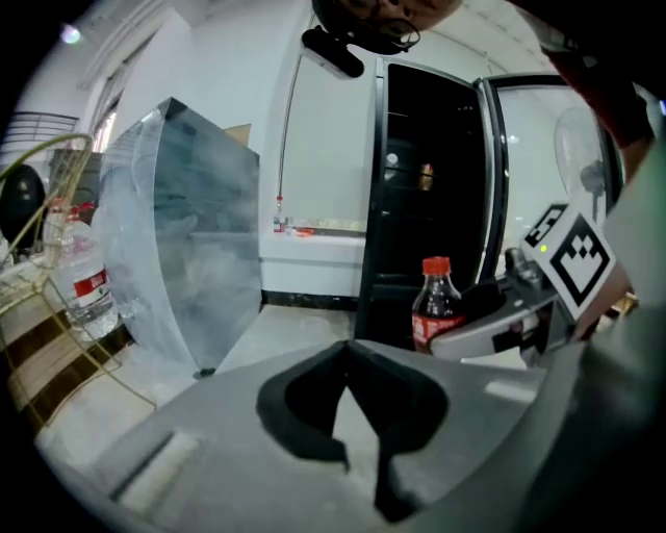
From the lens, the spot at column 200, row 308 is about 0.390 metres away.
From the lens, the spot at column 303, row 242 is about 0.820 metres away.
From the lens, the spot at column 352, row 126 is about 0.842 metres away.
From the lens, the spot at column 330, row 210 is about 0.987 metres away.
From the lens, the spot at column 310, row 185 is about 0.942 metres away.
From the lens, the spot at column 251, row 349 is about 0.570 metres away.
